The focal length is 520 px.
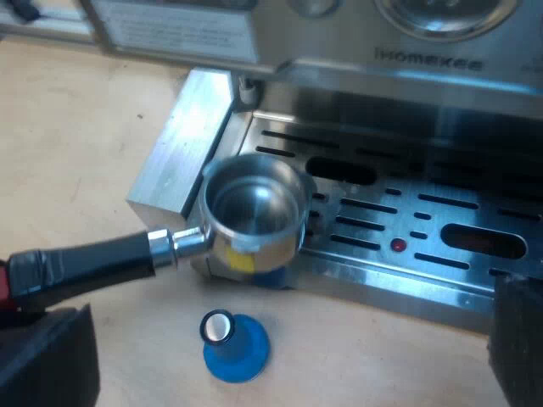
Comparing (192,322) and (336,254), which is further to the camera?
(192,322)

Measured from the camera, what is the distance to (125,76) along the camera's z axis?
1.832 ft

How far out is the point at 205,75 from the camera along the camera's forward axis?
475 millimetres

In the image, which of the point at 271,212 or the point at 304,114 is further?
the point at 304,114

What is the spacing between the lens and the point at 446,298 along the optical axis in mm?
348

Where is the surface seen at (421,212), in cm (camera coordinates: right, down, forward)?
(10.3, 0.0, 37.7)

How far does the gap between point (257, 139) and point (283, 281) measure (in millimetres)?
119

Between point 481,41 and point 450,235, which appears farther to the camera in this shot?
point 450,235

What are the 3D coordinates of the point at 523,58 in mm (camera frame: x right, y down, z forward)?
(84, -53, 180)

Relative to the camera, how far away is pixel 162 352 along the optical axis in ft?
1.347

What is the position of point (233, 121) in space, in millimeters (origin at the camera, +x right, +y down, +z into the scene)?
(-39, -78, 444)

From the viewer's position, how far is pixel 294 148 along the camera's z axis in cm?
41.7

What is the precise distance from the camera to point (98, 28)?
234 millimetres

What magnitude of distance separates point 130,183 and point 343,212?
0.218m

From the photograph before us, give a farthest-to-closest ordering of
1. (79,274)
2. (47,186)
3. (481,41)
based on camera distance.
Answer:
(47,186)
(79,274)
(481,41)

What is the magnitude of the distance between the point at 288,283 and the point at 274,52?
8.64 inches

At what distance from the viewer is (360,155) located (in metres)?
0.406

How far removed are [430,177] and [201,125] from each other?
0.643ft

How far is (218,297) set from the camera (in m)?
0.426

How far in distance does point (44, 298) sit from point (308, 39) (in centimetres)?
18.3

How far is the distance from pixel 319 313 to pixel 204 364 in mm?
98

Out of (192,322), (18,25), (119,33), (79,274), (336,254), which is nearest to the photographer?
(119,33)

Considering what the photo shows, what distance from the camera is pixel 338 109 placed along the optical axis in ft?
1.328
